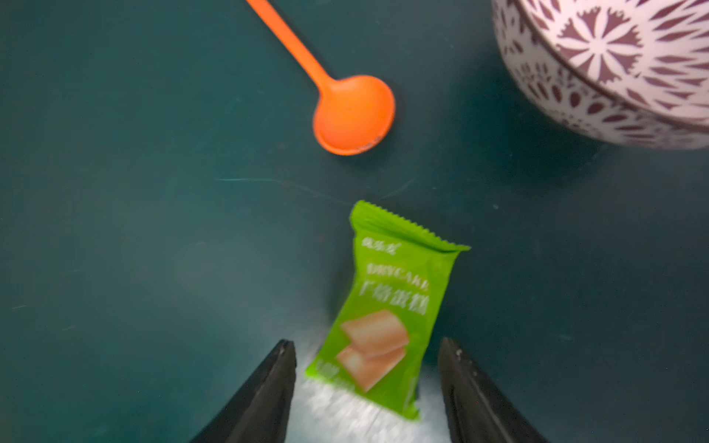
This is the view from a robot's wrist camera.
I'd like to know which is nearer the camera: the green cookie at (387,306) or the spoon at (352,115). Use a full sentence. Checking the green cookie at (387,306) against the spoon at (352,115), the one with less depth is the green cookie.
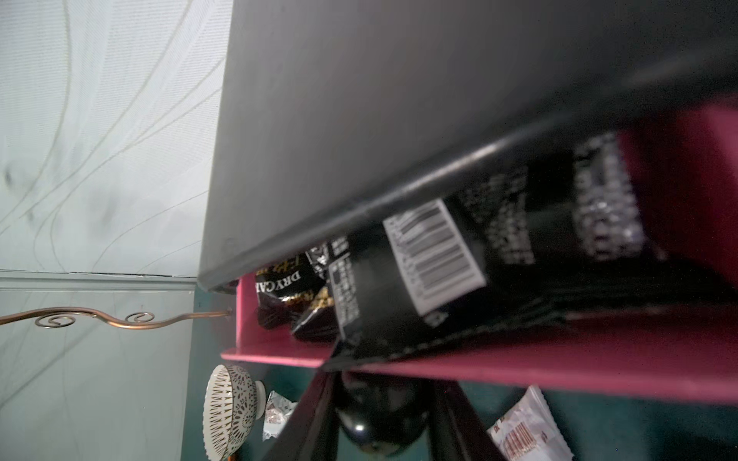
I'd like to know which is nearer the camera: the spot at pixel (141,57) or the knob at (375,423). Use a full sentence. Checking the spot at pixel (141,57) against the knob at (375,423), the one with less depth is the knob at (375,423).
